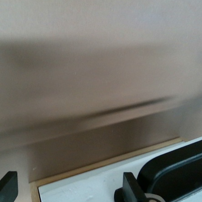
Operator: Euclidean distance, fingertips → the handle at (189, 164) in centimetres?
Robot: 12.1
